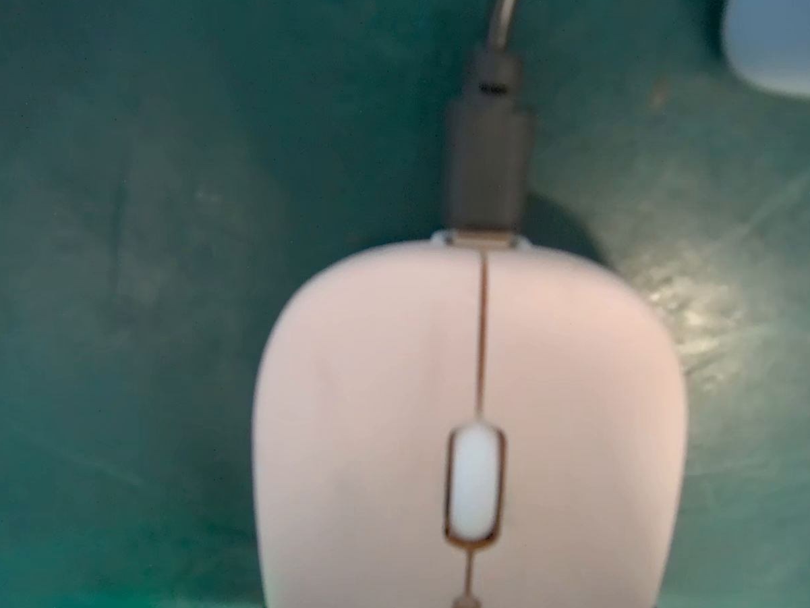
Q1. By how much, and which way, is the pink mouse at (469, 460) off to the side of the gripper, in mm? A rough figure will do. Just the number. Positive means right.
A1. +2

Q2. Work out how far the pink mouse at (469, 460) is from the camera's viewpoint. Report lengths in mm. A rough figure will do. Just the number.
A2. 60

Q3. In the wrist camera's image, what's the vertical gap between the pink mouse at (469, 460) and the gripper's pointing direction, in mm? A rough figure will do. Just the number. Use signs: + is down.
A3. -45

